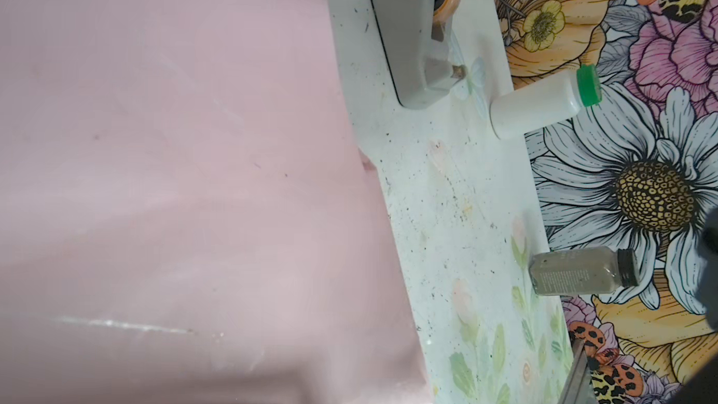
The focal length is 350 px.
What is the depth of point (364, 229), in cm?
11.8
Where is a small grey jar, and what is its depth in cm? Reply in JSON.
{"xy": [581, 269], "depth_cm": 42.7}
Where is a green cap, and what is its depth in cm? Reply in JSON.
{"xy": [588, 86], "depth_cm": 37.6}
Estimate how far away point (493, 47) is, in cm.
48.6
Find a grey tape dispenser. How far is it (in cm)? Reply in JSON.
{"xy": [411, 27], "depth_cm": 27.3}
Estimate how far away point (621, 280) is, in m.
0.405
